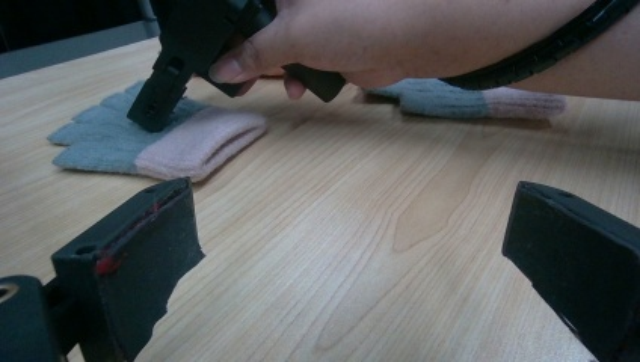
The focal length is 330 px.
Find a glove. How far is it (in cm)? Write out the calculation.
Pixel: (429, 98)
Opposite edges: (367, 90), (559, 113)
Span in pixels = sqrt((559 - 367)**2 + (113 - 90)**2) = 193 px
Physical span ~ 14.8 cm
Distance = focal length * physical span / span in pixels = 330 * 14.8 / 193 = 25.3 cm
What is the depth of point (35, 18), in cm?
119.9
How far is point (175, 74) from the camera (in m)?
0.199
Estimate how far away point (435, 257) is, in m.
0.156
